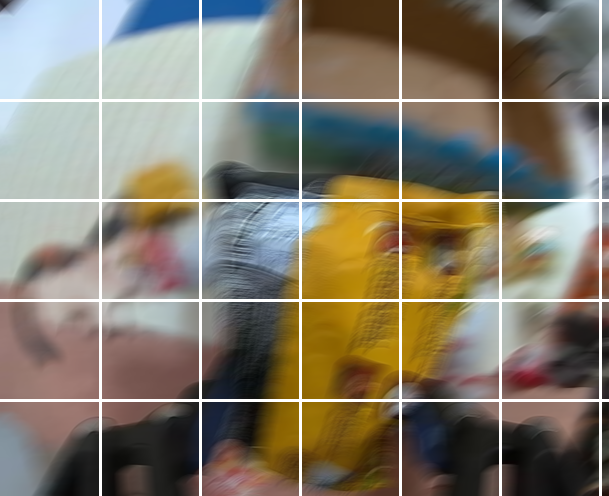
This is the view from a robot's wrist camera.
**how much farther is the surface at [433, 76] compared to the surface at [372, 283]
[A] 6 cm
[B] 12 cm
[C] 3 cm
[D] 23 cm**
D

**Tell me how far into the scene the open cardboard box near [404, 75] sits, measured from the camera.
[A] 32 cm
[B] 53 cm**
A

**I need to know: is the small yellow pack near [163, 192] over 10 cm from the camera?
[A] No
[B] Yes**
B

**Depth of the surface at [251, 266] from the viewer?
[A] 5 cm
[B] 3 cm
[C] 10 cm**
C

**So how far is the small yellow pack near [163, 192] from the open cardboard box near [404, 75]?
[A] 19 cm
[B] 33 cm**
B

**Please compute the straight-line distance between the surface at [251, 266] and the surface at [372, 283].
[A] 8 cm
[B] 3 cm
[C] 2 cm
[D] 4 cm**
D

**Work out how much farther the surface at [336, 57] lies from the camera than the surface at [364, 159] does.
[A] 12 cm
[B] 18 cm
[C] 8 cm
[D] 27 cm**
C

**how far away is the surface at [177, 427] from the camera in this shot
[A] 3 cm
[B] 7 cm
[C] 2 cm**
B

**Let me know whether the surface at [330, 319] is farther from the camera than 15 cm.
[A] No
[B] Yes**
A

